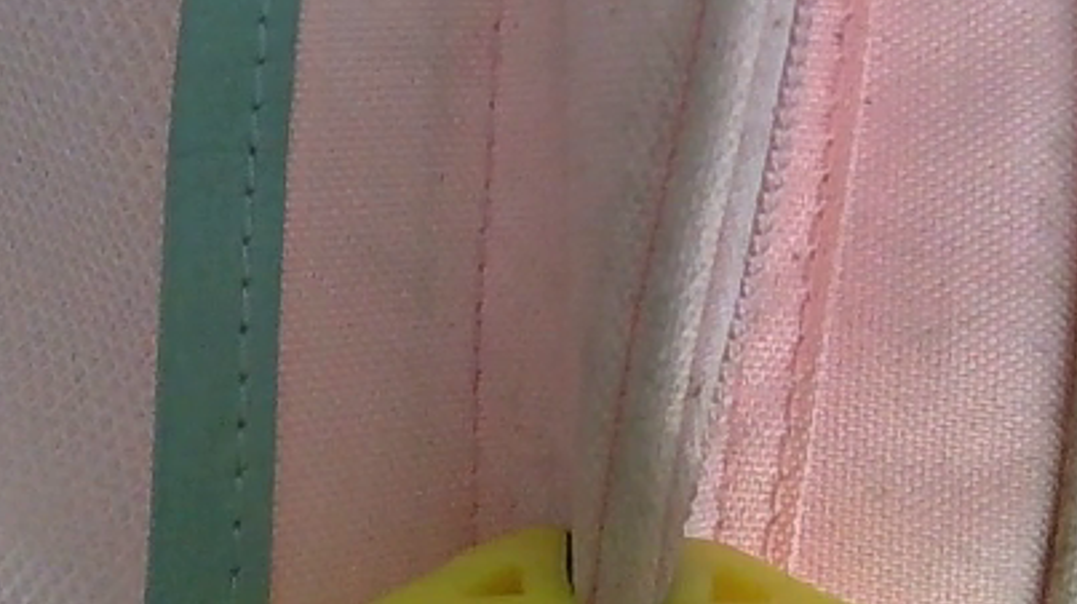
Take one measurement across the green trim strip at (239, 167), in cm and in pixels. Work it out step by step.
Physical size ≈ 1.1 cm
Edges: (170, 163), (285, 171)
Size in the image = √((285 − 170)² + (171 − 163)²) = 115 px
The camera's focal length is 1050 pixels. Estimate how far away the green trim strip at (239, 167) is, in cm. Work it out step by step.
Depth = focal length × physical size / size in the image = 1050 × 1.1 / 115 = 10.0 cm
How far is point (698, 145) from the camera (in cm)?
8.2
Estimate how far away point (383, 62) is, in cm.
10.3
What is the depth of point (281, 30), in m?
0.102
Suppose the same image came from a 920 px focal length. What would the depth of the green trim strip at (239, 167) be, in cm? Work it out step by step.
Depth = focal length × physical size / size in the image = 920 × 1.1 / 115 = 8.8 cm
